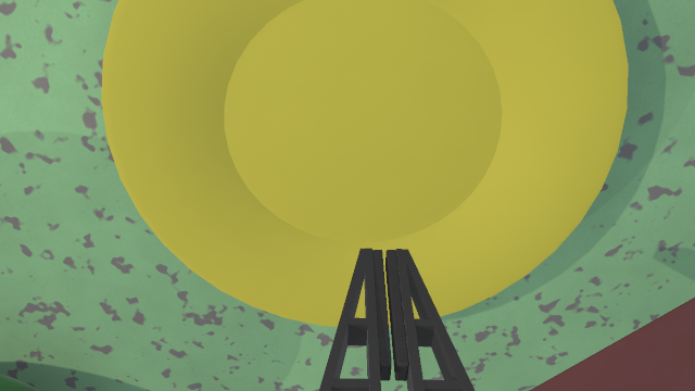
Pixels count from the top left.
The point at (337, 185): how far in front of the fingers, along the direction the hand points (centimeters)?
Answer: It's 8.4 centimeters.
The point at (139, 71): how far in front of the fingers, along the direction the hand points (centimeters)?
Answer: It's 7.4 centimeters.
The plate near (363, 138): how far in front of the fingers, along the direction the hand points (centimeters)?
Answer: It's 8.4 centimeters.
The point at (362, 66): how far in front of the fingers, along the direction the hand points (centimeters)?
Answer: It's 8.4 centimeters.
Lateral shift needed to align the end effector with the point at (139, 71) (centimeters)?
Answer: About 8.1 centimeters left, I think.
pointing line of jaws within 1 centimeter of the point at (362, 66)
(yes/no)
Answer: No.
